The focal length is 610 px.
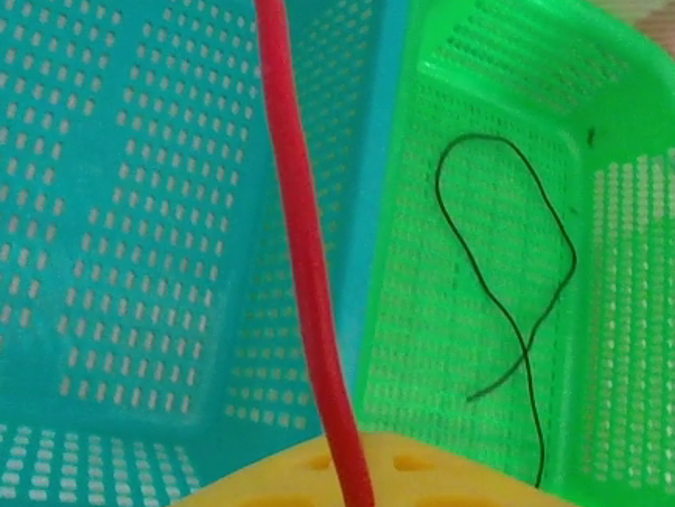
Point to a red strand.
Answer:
[297,170]

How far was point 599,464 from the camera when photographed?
0.420m

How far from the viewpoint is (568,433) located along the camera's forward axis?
44.1cm

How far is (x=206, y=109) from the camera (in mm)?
373

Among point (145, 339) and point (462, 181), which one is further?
point (462, 181)

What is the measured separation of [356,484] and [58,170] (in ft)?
1.040

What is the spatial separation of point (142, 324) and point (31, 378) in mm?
59

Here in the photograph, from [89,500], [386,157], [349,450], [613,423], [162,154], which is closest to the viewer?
[349,450]

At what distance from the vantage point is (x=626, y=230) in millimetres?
458

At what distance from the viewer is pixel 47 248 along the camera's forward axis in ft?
1.063

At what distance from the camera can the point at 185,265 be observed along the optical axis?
1.162 feet

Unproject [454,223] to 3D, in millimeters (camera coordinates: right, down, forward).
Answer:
(85, -22, 439)

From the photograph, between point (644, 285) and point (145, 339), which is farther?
point (644, 285)

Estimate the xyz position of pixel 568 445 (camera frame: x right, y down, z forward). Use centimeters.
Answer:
(16.7, 13.9, 43.8)

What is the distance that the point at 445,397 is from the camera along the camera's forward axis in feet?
1.346

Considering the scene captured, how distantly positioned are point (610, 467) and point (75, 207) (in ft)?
1.239

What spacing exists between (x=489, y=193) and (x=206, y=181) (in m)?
0.214

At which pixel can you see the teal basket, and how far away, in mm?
(56, 248), 326 mm

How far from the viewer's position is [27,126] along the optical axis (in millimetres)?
329
